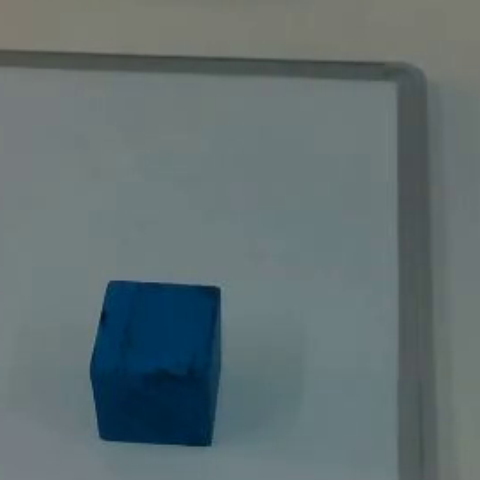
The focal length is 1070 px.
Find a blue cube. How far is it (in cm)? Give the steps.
Pixel: (156, 355)
Edge pixels: (151, 441), (160, 283)
Size in pixels = √((160 - 151)² + (441 - 283)²) = 158 px
Physical size ≈ 6.7 cm
Distance = focal length · physical size / size in pixels = 1070 · 6.7 / 158 = 45.4 cm
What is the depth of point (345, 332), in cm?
49.3
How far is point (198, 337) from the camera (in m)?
0.427
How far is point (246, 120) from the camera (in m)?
0.593
